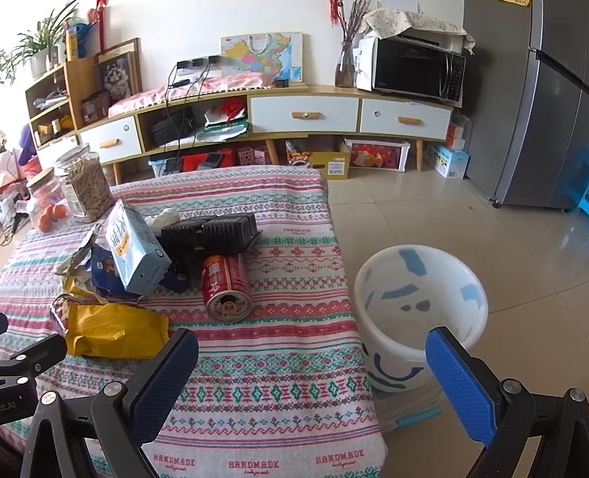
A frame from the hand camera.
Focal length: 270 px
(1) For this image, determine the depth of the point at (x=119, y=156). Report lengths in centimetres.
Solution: 109.9
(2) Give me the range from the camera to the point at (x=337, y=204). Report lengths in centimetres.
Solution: 104.3
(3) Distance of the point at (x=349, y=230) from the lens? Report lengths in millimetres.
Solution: 913
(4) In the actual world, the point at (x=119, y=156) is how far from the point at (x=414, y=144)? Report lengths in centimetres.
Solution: 148.3
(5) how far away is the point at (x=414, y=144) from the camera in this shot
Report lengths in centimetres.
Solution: 124.3
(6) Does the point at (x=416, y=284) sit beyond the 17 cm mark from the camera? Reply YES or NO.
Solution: YES
